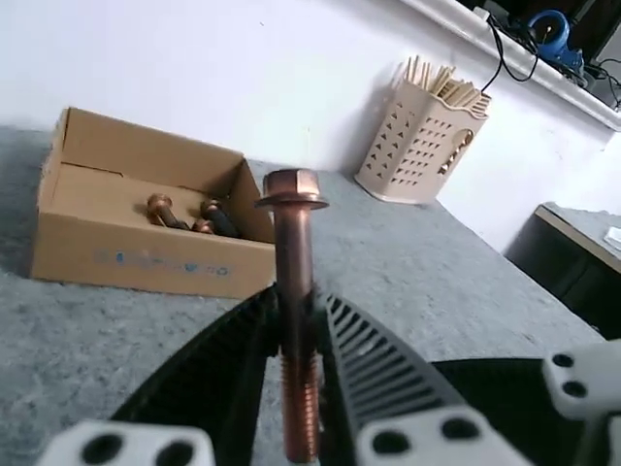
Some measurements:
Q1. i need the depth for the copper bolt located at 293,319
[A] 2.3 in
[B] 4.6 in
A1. [B] 4.6 in

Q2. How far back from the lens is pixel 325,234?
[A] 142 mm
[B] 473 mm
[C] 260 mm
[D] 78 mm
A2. [B] 473 mm

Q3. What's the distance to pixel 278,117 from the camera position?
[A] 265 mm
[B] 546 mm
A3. [B] 546 mm

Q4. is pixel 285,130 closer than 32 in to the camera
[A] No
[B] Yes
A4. [B] Yes

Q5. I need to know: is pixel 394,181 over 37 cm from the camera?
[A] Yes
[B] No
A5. [A] Yes

